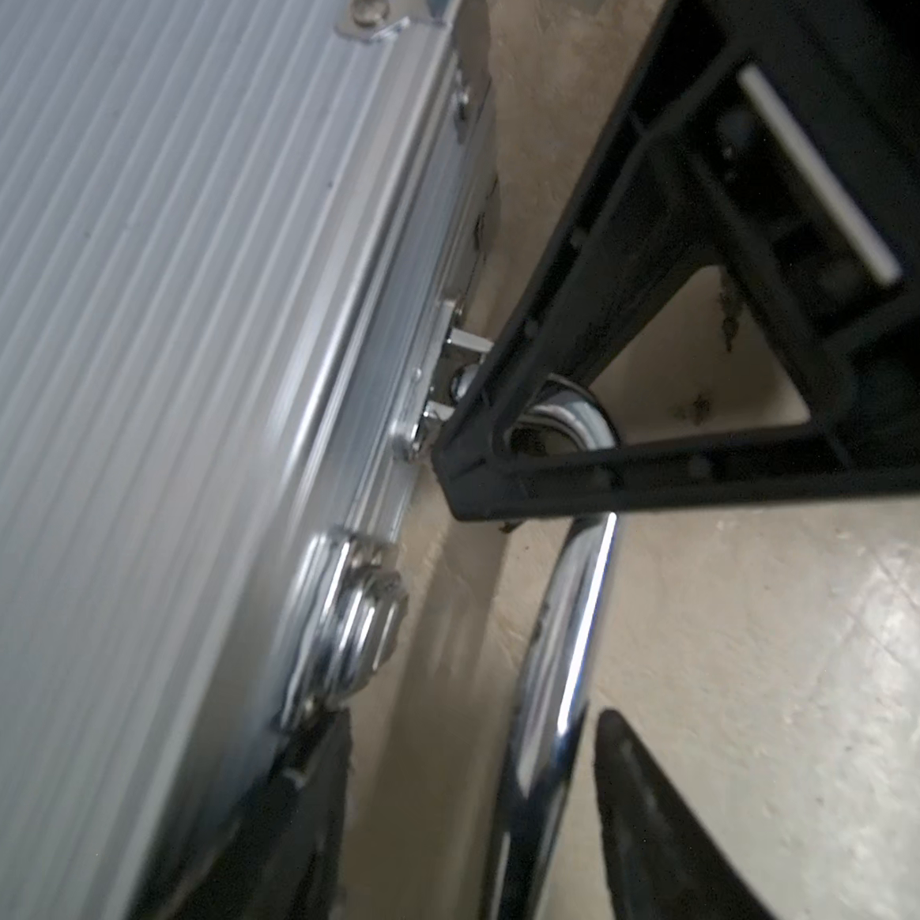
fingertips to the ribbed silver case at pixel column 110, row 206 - 100 mm.
